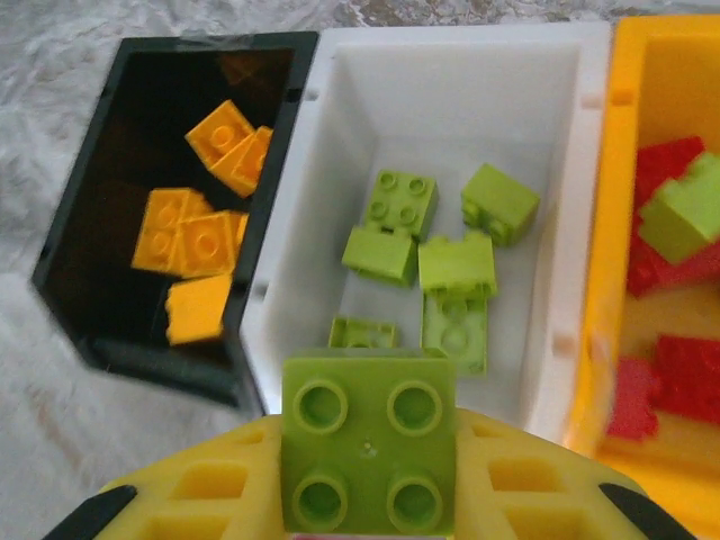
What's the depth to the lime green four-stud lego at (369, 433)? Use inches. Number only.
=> 3.0
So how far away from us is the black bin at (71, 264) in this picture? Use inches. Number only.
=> 8.7
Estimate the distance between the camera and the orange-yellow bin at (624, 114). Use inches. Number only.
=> 6.0
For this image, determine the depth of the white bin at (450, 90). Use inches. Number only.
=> 8.1
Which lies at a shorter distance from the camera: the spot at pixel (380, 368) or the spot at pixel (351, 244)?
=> spot at pixel (380, 368)
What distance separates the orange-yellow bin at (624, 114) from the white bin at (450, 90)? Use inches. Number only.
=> 3.2
